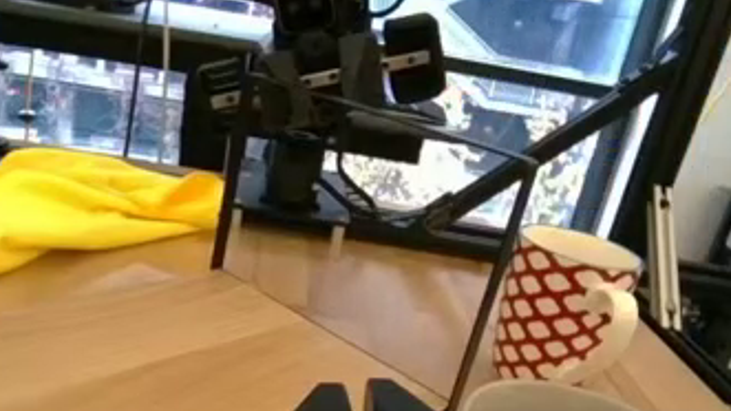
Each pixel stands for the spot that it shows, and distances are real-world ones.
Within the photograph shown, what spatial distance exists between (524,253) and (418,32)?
195 millimetres

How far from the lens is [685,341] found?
0.666 m

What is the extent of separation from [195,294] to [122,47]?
0.751m

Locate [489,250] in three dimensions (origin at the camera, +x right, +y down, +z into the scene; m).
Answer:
(0.130, 0.050, 0.784)

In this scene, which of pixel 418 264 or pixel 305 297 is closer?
pixel 305 297

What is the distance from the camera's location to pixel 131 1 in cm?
117.0

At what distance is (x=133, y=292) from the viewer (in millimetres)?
430

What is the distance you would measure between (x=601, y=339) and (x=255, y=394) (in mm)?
237

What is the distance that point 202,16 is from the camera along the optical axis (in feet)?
3.790

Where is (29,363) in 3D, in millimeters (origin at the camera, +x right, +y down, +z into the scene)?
(-164, 76, 328)

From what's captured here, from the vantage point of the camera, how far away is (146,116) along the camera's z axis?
1.176 meters

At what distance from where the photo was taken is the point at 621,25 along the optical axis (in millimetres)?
3360

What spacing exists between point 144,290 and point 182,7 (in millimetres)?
853

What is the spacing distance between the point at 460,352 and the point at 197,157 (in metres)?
0.665

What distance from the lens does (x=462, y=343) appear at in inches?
22.46

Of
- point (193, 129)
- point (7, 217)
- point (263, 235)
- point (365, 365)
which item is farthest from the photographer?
point (193, 129)

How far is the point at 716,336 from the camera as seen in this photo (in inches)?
32.30

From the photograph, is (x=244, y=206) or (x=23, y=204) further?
(x=244, y=206)

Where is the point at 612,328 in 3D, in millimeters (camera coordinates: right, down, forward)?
(154, 78, 461)

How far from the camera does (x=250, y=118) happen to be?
530 mm

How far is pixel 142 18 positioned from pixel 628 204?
0.751 m

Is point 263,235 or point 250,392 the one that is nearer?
point 250,392

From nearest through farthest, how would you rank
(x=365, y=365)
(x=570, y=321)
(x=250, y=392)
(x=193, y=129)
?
(x=250, y=392) → (x=365, y=365) → (x=570, y=321) → (x=193, y=129)
